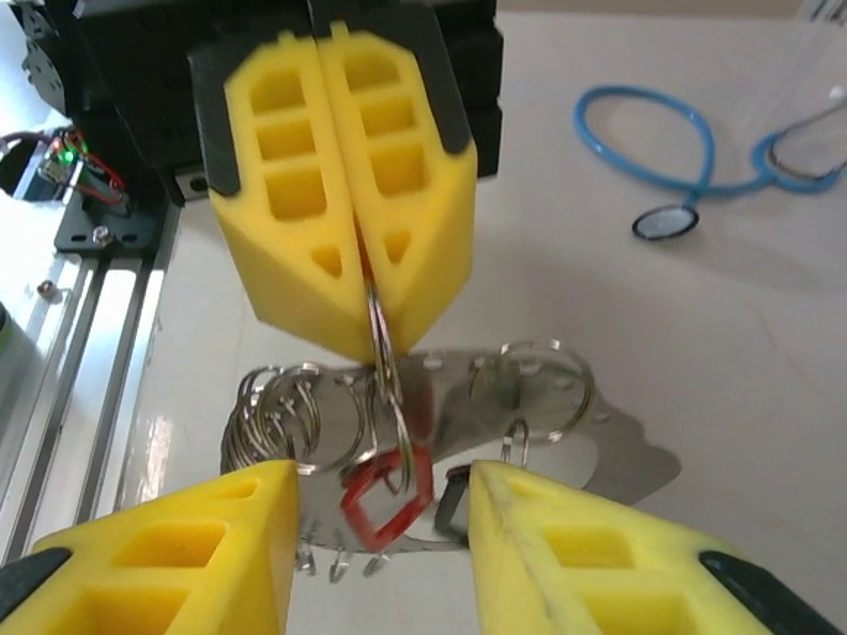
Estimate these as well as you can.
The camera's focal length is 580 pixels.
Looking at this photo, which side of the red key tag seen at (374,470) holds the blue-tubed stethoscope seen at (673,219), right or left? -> right
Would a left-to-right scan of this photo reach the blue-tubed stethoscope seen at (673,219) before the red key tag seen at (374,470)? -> no
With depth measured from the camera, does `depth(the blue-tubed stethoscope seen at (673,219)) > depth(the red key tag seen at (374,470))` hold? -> yes
